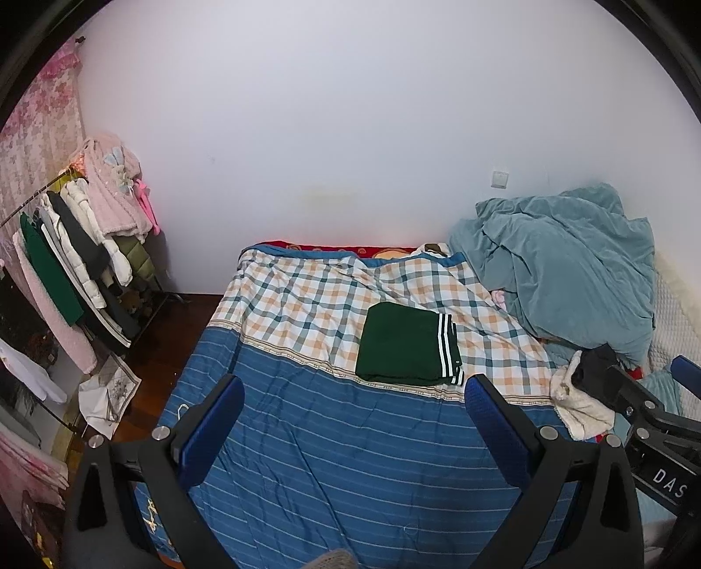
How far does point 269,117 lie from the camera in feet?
3.194

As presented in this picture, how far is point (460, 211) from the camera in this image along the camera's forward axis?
120.3 cm

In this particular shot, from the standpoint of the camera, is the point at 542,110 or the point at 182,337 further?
the point at 182,337

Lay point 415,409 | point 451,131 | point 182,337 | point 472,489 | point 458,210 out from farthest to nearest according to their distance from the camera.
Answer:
point 182,337, point 458,210, point 451,131, point 415,409, point 472,489

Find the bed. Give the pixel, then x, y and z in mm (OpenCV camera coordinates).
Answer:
[333,460], at (-47, 437, 619)

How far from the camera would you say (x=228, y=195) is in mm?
1261

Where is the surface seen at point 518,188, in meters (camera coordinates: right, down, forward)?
(0.821, -0.524, 1.058)

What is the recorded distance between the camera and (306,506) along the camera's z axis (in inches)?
20.30

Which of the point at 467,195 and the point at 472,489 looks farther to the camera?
the point at 467,195

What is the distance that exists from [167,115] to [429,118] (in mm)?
1300

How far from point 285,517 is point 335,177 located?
129.9cm

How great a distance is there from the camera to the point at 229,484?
54.6 cm

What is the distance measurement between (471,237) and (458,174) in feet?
0.976

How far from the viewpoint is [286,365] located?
861 mm

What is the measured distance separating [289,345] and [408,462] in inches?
21.64

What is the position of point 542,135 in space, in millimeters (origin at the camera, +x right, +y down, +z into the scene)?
(877, -739, 834)

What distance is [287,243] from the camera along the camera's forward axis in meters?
1.405

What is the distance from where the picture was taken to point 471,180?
1087 mm
